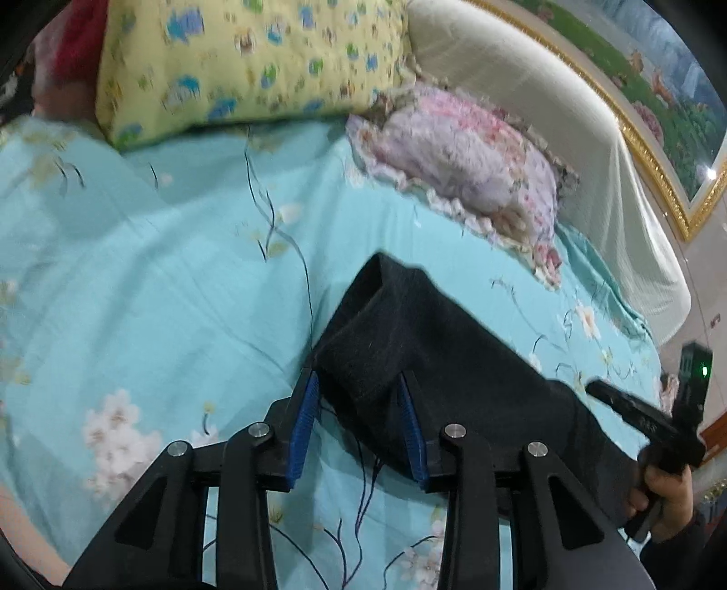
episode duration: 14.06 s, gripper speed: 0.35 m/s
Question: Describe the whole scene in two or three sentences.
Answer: A bed with a flowered cover has a dark, crumpled garment lying on it, with patterned cushions further back by a pale headboard. Black gripper fingers with blue inner pads reach in from the bottom. A hand holding a black device is at the right, below a gold-framed picture.

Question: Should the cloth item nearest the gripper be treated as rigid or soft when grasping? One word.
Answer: Soft

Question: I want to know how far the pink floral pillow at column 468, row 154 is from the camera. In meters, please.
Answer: ~0.373 m

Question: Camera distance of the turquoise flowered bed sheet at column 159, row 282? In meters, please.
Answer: ~0.144 m

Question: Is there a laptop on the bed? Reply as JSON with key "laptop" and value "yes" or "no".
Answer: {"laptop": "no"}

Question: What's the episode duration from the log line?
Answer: The episode duration is 14.06 s.

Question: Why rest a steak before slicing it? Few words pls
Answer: To help keep the juices in

